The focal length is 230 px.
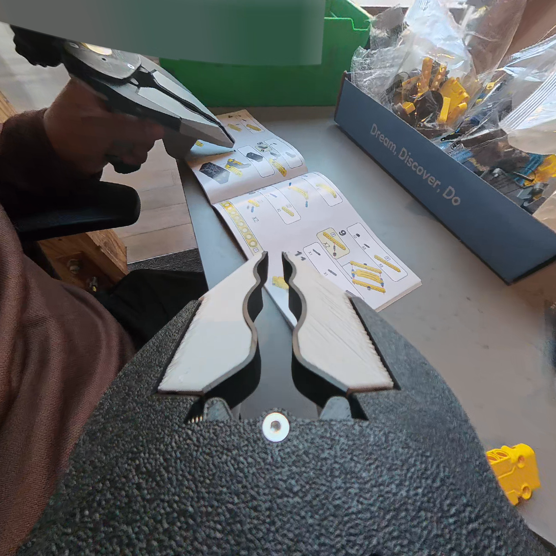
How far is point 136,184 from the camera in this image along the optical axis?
1306 millimetres

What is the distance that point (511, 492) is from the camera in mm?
126

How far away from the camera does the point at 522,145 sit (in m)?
0.168

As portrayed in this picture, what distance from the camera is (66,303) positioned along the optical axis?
0.209m

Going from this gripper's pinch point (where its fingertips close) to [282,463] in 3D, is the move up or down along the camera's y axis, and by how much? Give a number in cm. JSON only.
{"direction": "down", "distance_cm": 5.1}

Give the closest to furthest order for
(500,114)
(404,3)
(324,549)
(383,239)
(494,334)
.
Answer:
(324,549) < (494,334) < (383,239) < (500,114) < (404,3)

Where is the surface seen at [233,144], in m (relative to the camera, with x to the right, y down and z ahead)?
(-0.055, -0.163, 0.285)

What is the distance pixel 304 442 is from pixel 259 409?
0.380 ft

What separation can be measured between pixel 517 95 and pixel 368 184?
0.194 m

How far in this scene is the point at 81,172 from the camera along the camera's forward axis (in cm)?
28.1

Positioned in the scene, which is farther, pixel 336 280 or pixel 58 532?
pixel 336 280

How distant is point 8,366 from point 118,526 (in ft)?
0.582

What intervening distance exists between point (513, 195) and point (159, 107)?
0.382 meters

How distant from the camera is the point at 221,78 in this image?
13.42 inches

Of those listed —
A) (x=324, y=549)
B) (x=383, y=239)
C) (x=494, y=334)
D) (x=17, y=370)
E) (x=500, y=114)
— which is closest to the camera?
(x=324, y=549)

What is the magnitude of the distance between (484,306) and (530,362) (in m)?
0.049

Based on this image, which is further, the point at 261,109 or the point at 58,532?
the point at 261,109

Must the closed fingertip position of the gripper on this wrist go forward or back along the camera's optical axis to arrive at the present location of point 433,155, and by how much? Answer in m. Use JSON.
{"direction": "forward", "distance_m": 0.085}

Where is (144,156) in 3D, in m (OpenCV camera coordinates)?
(-0.168, -0.154, 0.294)

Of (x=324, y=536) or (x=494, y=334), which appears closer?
(x=324, y=536)

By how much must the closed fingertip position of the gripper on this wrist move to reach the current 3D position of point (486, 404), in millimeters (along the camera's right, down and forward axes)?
(143, 100, 7)

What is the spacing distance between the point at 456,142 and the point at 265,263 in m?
0.285

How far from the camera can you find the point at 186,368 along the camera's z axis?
0.068 m

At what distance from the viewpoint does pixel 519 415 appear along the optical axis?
15.7 centimetres

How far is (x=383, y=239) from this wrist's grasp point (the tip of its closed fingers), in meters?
0.140

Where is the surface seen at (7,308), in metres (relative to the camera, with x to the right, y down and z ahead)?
(-0.181, 0.021, 0.156)

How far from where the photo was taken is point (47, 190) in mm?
269
